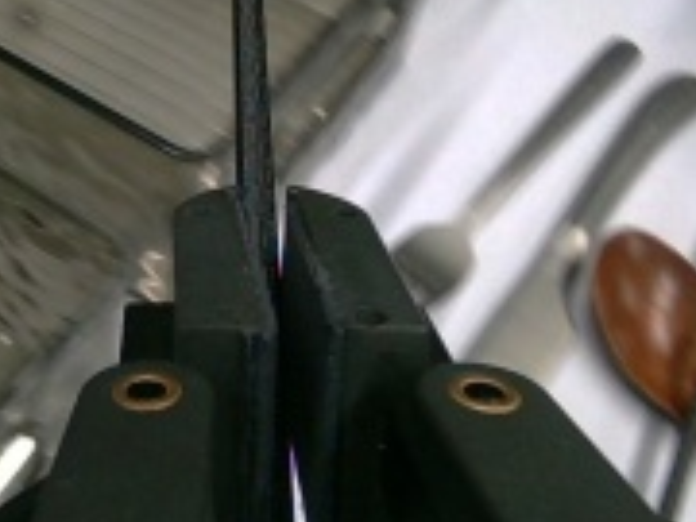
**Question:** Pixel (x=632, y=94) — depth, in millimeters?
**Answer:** 344 millimeters

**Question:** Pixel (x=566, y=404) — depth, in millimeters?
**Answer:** 261 millimeters

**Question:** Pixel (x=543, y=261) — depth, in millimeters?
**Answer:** 285 millimeters

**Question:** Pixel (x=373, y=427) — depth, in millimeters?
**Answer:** 80 millimeters

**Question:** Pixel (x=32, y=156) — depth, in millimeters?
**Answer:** 217 millimeters

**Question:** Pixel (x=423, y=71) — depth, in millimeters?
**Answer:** 329 millimeters

